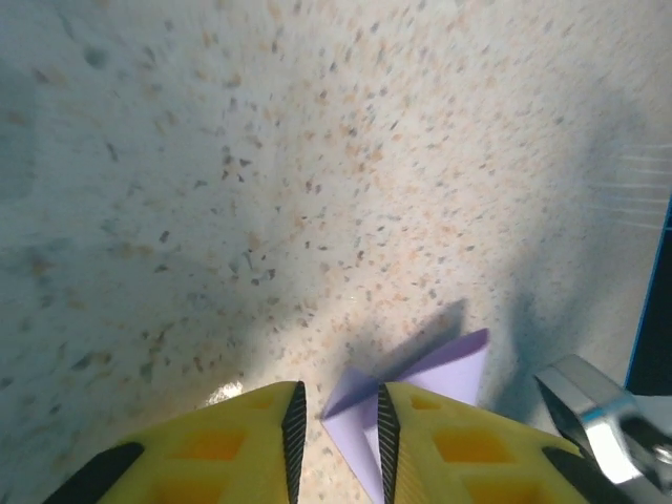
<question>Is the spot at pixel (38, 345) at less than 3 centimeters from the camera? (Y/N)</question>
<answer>N</answer>
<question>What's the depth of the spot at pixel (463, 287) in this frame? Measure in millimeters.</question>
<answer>166 millimeters</answer>
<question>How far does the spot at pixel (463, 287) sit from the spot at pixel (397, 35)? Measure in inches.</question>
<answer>3.9 inches</answer>
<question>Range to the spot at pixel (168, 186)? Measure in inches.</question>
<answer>3.0 inches</answer>
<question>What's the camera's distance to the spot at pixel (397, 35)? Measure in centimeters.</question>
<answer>11.1 centimeters</answer>
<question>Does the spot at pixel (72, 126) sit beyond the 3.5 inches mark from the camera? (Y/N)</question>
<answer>N</answer>
